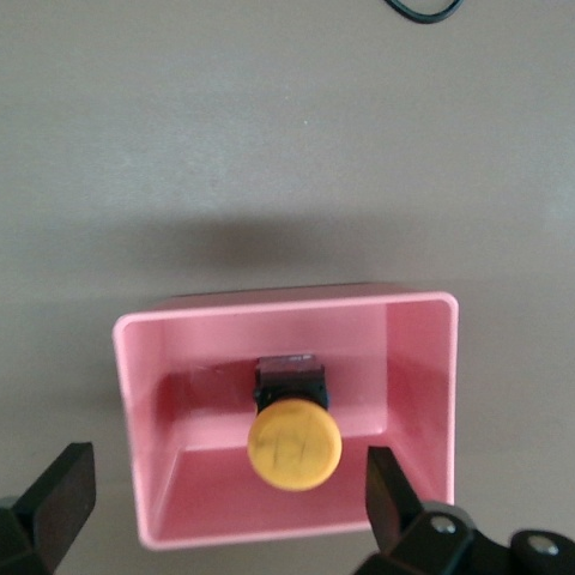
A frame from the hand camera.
Before grasping the pink bin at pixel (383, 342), does the gripper need to go left?
Answer:
No.
Is 1.7cm more than the distance from the fingertips to the yellow button?
Answer:
No.
Still short of the pink bin after the jaws advance 7cm straight ahead?
Answer:
Yes.
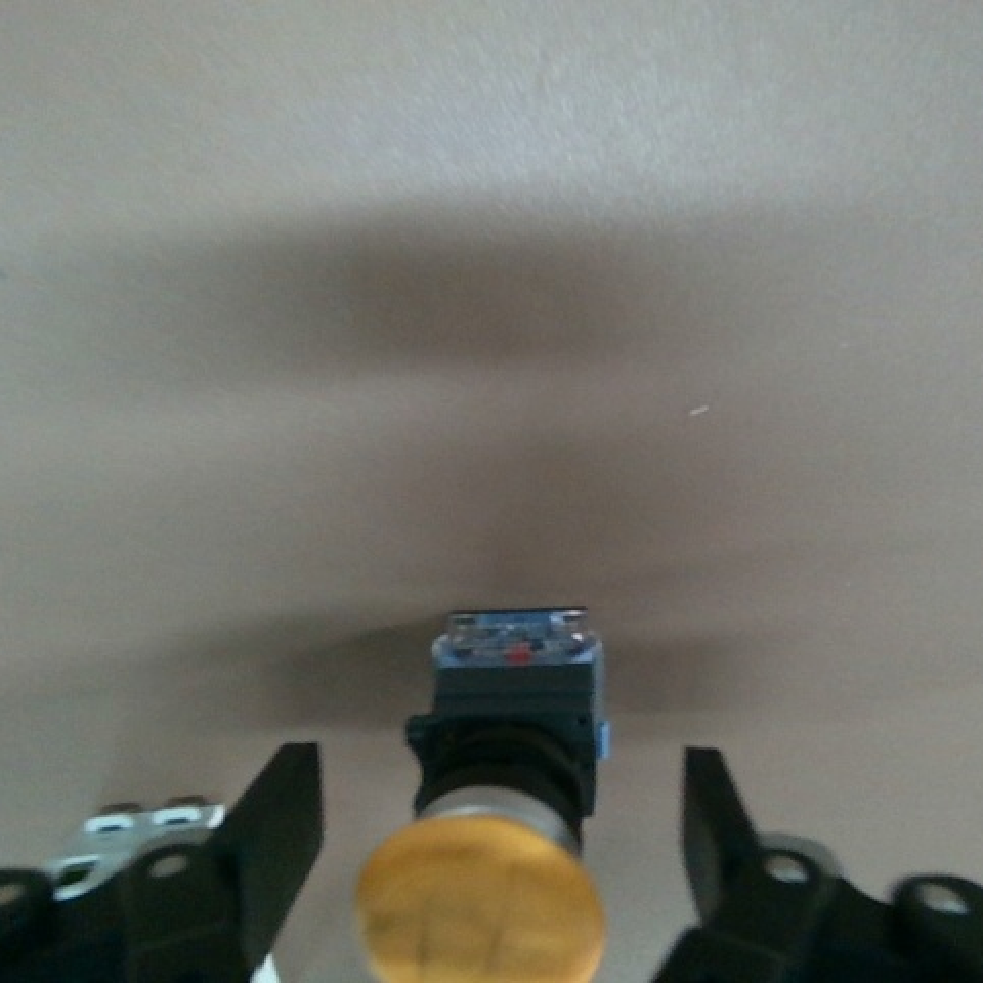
Is 2.1cm more than the distance from the fingertips to the yellow button?
Answer:
No.
